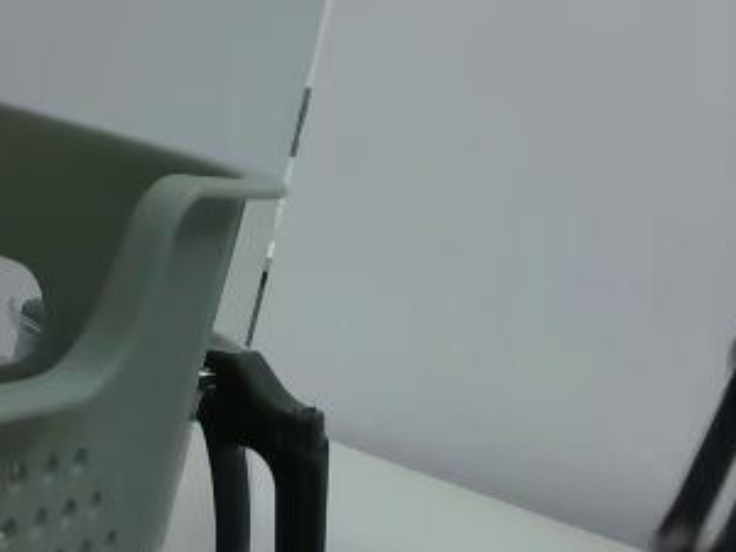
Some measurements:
Q1. Report the depth value at the point at 528,45. In centimeters, please. Answer in JSON.
A1. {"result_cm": 84.9}

Q2. Which is closer to the camera if you compare the point at 87,545 and the point at 322,72? Answer in JSON.
A2. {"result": "point at 87,545"}

Q3. Give me the direct distance from the point at 572,437 to the point at 87,545. In centimeters, please. Answer in JSON.
A3. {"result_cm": 60.0}

Q4. how far away is the point at 288,219 from the camera in this shot
In centimeters, please. Answer in JSON.
A4. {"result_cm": 90.5}

